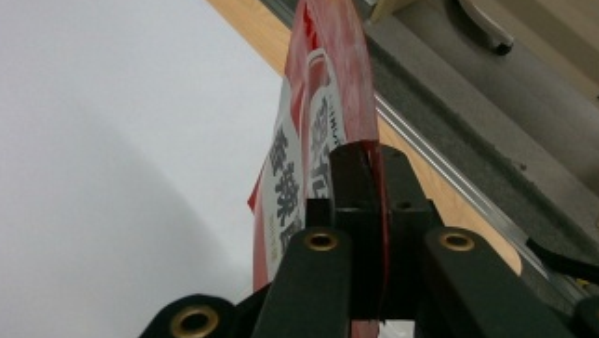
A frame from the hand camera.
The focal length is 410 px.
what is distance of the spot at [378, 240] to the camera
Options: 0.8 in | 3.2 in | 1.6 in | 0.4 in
3.2 in
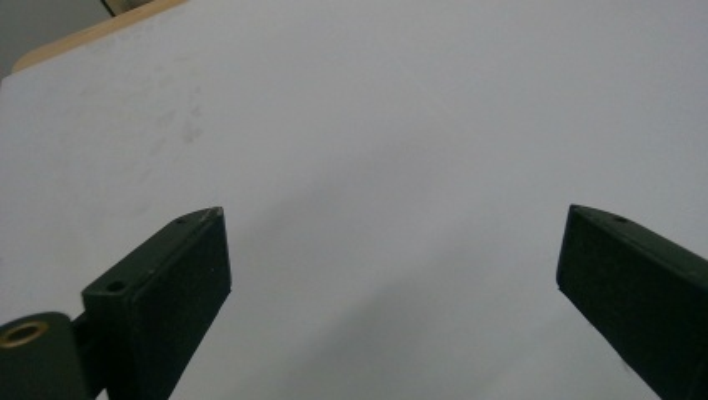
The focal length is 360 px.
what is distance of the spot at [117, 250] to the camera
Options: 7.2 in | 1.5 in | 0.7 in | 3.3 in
7.2 in
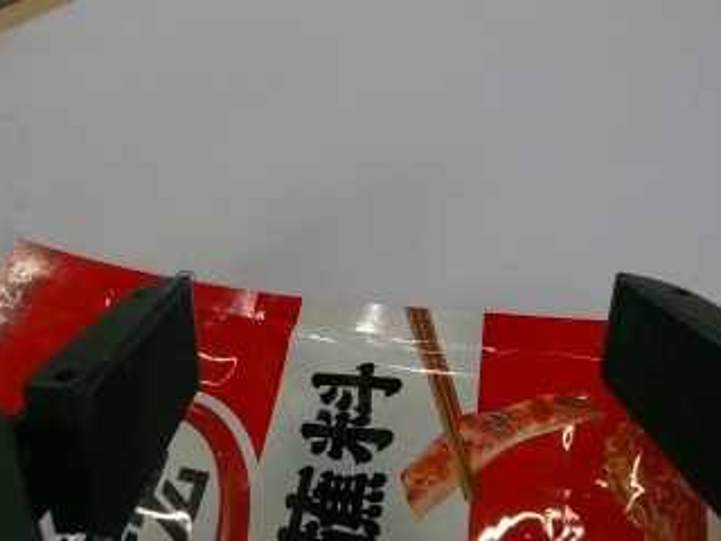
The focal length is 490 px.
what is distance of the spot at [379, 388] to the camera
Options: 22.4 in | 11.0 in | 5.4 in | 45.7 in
5.4 in
